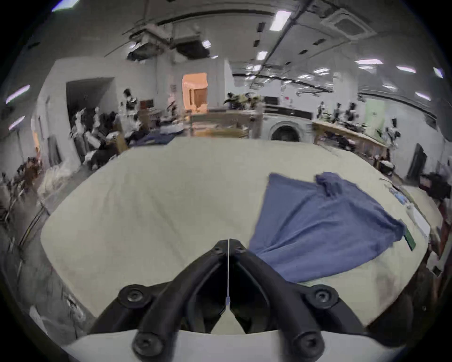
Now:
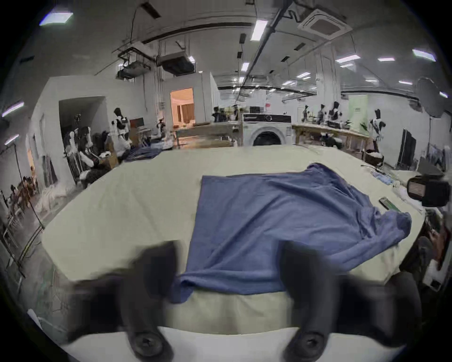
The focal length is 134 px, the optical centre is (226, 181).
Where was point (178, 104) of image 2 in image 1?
[191, 88]
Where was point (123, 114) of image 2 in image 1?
[133, 95]
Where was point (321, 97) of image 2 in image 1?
[337, 96]
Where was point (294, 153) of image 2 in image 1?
[316, 154]
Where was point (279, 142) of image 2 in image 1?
[297, 138]
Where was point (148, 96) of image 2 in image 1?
[159, 78]
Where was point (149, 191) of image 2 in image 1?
[164, 187]
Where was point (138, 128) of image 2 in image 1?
[147, 110]
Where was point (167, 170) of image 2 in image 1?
[183, 161]
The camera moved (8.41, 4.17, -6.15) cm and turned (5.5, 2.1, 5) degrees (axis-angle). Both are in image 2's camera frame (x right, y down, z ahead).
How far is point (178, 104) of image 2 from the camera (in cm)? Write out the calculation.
Same point in image 1: (191, 88)
Lens distortion: too large to triangulate
Depth by eye: about 545.7 cm
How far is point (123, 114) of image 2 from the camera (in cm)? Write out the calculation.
Same point in image 1: (133, 95)
Lens distortion: too large to triangulate
Depth by eye: about 369.0 cm
